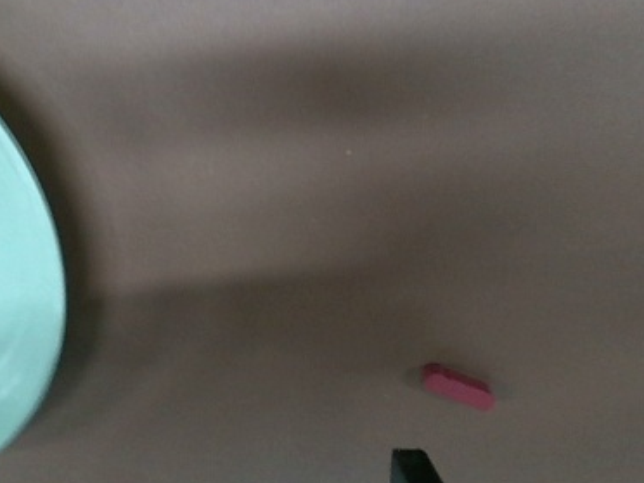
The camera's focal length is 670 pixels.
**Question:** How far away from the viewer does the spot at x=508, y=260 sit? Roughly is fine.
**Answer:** 25 cm

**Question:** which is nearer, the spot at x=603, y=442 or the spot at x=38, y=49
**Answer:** the spot at x=38, y=49

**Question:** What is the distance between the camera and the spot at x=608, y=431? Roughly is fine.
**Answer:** 28 cm

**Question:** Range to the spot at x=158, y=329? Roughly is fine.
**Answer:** 26 cm

